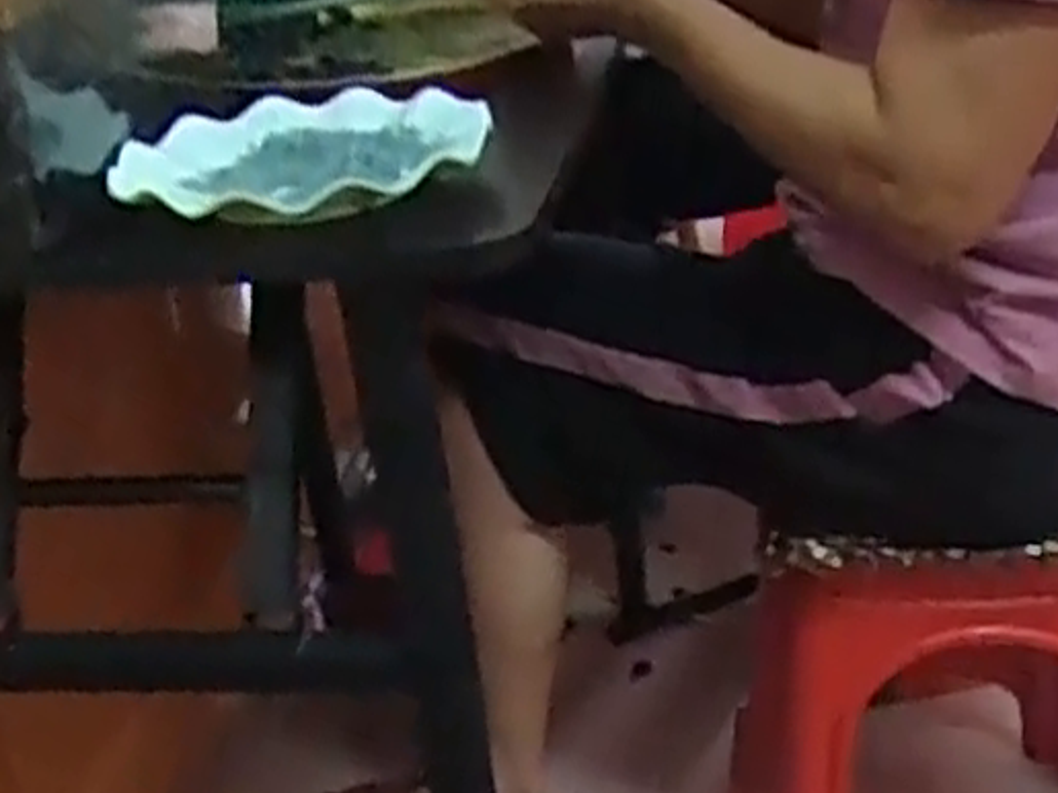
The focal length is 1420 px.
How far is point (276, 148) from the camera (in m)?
0.711
